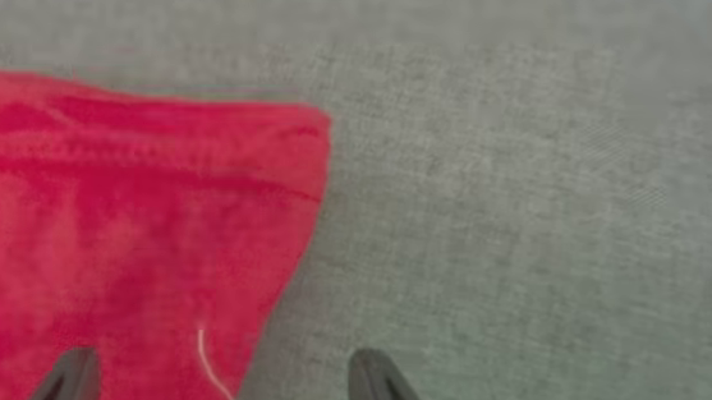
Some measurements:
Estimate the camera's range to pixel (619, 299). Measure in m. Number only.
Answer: 0.140
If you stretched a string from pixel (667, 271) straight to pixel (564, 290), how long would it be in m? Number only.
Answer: 0.024
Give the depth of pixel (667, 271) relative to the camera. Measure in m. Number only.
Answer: 0.145
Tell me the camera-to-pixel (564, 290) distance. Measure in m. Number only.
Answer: 0.136
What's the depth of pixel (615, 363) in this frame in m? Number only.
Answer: 0.136
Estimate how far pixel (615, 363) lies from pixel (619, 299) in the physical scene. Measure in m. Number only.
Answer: 0.013
